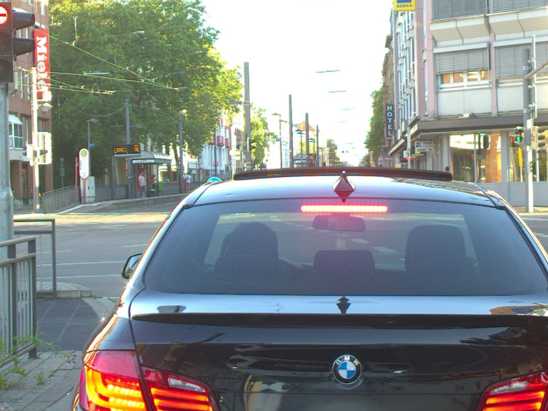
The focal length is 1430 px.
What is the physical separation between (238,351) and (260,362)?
0.24ft

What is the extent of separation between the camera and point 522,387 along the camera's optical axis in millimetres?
4024

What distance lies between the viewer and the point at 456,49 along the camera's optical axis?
60936 mm

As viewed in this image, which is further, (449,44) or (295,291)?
(449,44)

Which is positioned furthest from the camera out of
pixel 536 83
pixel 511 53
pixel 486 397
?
pixel 511 53

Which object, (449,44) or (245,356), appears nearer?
(245,356)

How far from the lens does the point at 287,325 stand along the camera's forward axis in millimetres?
4052

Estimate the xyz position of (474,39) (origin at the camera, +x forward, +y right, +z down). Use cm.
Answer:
(6041, 848, -699)

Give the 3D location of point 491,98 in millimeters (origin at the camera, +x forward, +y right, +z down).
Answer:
(59700, 9133, -4452)

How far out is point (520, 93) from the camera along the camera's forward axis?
58586mm

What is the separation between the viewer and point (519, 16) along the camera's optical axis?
58.0 metres

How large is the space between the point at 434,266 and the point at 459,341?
27cm

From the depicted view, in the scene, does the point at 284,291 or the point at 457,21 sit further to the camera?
the point at 457,21

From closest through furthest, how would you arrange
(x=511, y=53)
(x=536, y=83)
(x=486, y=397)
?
(x=486, y=397) < (x=536, y=83) < (x=511, y=53)

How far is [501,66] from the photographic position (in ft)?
194

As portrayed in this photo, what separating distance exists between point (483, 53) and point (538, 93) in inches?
237

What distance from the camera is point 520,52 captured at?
58.4m

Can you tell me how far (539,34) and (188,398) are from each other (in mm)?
55345

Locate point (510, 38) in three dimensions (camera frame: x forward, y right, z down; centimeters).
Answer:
(5868, 975, -681)

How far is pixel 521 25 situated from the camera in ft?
191

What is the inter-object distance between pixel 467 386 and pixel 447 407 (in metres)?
0.12

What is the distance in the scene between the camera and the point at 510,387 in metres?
4.05

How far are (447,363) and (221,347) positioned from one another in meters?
0.63
